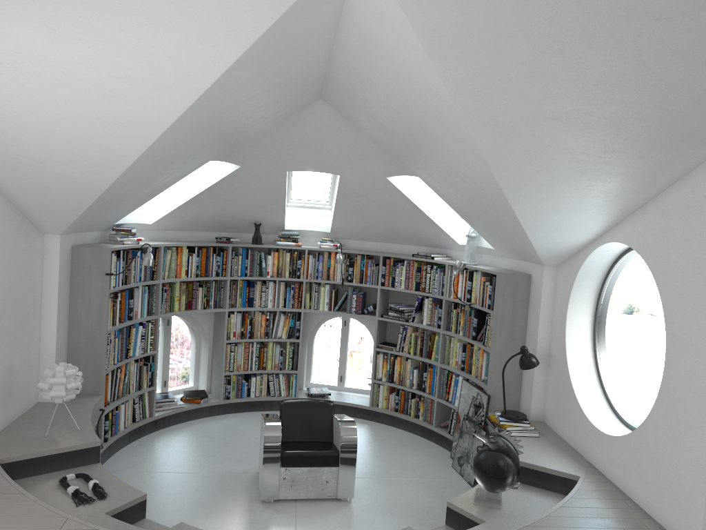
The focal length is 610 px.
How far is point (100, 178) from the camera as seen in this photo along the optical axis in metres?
4.18

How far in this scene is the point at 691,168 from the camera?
381cm

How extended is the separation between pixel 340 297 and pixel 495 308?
224cm

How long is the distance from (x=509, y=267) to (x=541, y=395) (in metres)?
1.36

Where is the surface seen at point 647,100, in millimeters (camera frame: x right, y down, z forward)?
(1508, -749, 3133)

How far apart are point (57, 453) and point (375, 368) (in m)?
3.88

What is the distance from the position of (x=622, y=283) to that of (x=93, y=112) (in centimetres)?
2937

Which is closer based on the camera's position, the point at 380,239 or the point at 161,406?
the point at 161,406

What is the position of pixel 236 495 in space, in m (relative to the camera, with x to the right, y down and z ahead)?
(-1.02, 2.18, 5.36)

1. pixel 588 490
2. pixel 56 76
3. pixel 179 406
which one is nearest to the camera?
pixel 56 76

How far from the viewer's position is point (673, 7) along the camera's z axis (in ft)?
8.23

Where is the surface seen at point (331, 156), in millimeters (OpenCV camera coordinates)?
(-225, -936, 6341)

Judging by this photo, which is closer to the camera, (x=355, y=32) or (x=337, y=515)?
(x=355, y=32)

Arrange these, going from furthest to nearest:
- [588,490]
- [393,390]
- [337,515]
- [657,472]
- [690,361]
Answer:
1. [393,390]
2. [337,515]
3. [588,490]
4. [657,472]
5. [690,361]

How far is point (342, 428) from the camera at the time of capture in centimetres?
541

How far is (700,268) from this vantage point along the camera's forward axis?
371 cm

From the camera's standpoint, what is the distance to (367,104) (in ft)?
15.0

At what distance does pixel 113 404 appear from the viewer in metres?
5.95

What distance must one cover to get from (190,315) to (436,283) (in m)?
2.95

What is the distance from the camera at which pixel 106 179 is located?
4203 millimetres

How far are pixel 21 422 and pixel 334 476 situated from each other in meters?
2.59

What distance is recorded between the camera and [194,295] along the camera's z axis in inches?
276

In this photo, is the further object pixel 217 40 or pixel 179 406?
pixel 179 406
